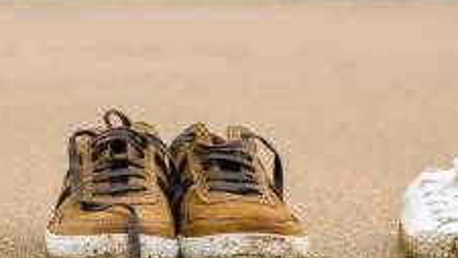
the depth at the pair of brown sneakers at 172,202? Use a full sentence. The estimated depth of the pair of brown sneakers at 172,202 from the camera is 78.6cm.
Compute the depth of the dark shoelace at 117,175 in camera coordinates. Use a full sentence. Along the camera's viewing axis, the dark shoelace at 117,175 is 76.3cm out.
What's the distance to the point at 149,153 from the camera position? Use a full sentence. Measured from the camera, the point at 149,153 is 79.0cm away.
What's the depth to the point at 273,248? Use a full sentence. Seen from the camera, the point at 273,248 lies at a depth of 73.1cm.
